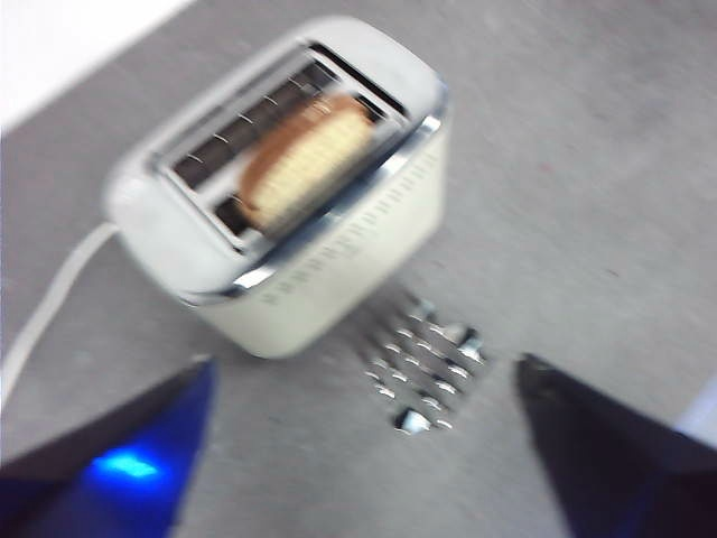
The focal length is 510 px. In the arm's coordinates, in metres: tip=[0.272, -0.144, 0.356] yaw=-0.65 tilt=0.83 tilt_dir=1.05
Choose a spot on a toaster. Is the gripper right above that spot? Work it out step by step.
Toaster: at (347, 249)
Going straight down, the gripper lands at: (425, 478)
Error right in the image ≈ -0.044 m
Error up in the image ≈ 0.152 m
Image right, in the arm's axes = (cos(yaw), sin(yaw)) = (cos(-0.65), sin(-0.65)) = (0.796, -0.605)
Image up, in the arm's axes = (-sin(yaw), cos(yaw)) = (0.605, 0.796)
Move = error right × image right + error up × image up = -0.044 × (0.796, -0.605) + 0.152 × (0.605, 0.796) = (0.057, 0.148) m
Goal = tip + move = (0.272, -0.144) + (0.057, 0.148) = (0.329, 0.004) m
Distance to move = √(0.057² + 0.148²) = 0.159 m
Lined up (within 0.02 m)? 0.159 ≥ 0.02, so no
